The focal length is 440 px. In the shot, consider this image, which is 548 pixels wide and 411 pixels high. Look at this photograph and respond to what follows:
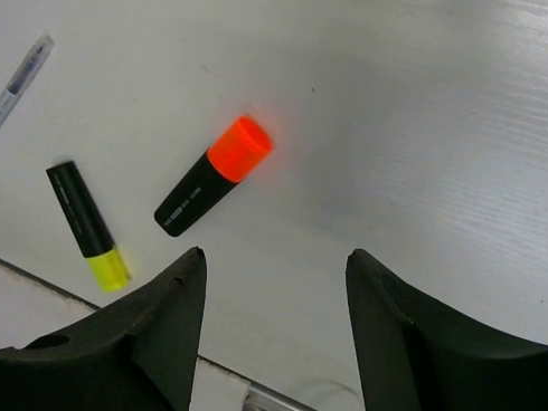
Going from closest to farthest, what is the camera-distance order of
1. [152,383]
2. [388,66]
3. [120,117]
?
[152,383] < [388,66] < [120,117]

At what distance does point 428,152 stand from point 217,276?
0.170m

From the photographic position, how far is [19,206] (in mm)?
369

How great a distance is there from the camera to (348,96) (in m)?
0.225

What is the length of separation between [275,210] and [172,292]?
0.172m

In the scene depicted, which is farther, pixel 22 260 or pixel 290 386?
pixel 22 260

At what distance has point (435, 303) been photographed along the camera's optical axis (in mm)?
96

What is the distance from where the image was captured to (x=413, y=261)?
0.251 metres

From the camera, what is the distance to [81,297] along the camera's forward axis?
0.391 meters

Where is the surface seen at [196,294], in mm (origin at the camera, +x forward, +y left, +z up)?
(130, 23, -26)

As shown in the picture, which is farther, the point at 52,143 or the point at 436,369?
the point at 52,143

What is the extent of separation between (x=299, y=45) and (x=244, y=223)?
11.8 cm

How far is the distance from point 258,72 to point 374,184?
88 mm

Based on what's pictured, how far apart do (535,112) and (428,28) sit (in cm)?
6.2

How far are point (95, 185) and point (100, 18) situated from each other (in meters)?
0.119

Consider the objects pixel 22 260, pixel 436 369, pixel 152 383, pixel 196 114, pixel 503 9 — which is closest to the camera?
pixel 436 369

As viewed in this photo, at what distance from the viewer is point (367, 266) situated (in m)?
0.123

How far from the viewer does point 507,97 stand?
197 mm

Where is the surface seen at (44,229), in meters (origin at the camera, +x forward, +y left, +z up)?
(0.370, 0.191, -0.020)

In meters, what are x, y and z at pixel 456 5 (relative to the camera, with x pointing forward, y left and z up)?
(0.189, -0.081, 0.089)

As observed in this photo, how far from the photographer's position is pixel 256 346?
13.07 inches

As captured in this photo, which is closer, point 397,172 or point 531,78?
point 531,78

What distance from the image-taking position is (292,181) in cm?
25.9
